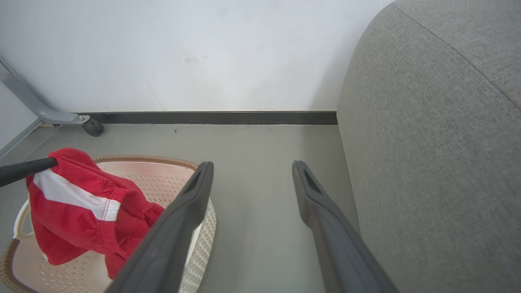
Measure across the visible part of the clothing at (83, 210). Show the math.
Actual size: about 12.7 cm
Opposite edges: (47, 259), (110, 174)
Size in the image = sqrt((110 - 47)^2 + (259 - 174)^2) = 106 px
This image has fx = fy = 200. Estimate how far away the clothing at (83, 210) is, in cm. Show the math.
Distance = focal length * actual size / size in the image = 200 * 12.7 / 106 = 24.0 cm
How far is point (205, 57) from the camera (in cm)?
48.1
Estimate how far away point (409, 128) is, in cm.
17.9
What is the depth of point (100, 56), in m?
0.521
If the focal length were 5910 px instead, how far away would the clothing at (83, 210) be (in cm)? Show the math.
Distance = focal length * actual size / size in the image = 5910 * 12.7 / 106 = 708.1 cm
